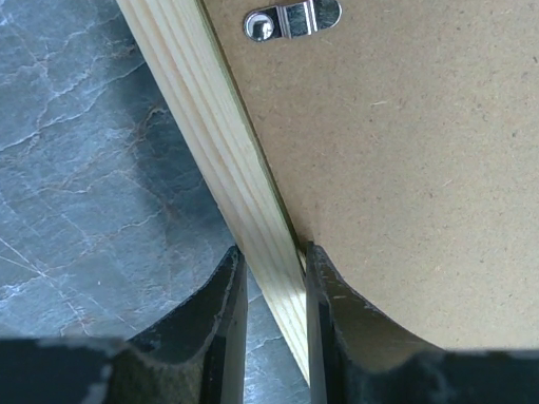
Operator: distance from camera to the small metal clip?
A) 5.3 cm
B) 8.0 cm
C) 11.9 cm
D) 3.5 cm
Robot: C)
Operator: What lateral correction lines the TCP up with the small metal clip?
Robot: right 0.5 cm
